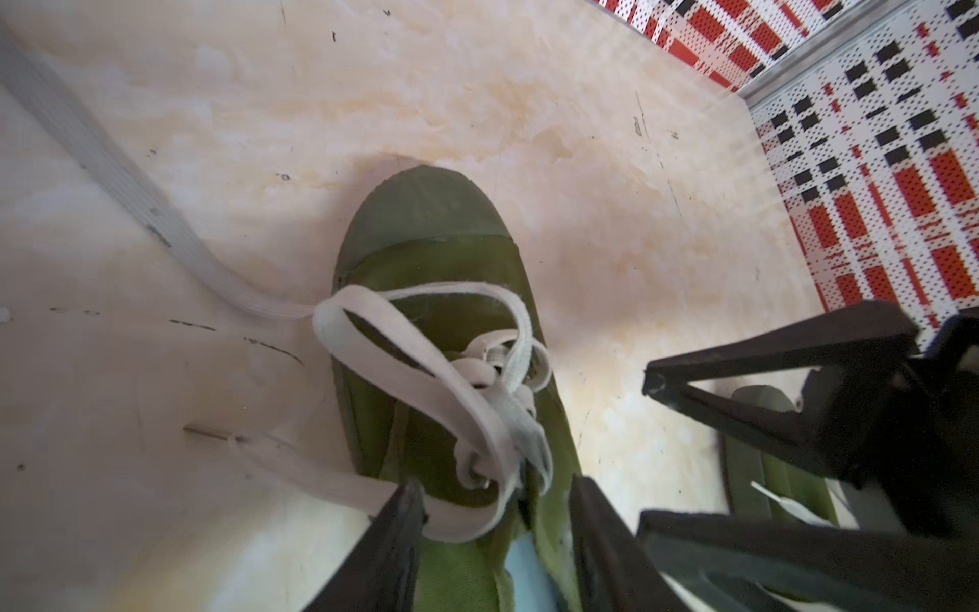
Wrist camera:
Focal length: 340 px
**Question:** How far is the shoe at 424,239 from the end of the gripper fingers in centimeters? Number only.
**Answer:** 9.7

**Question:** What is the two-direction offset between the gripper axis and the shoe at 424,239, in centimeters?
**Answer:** left: 3.0 and up: 4.4

